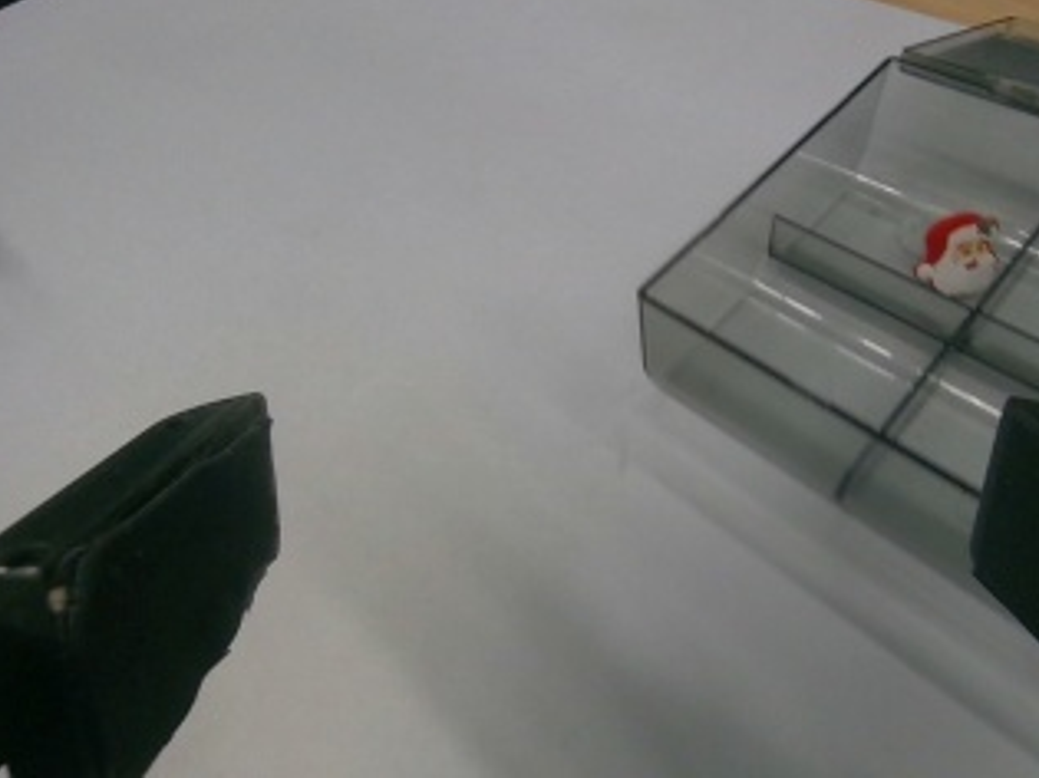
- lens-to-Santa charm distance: 8 inches
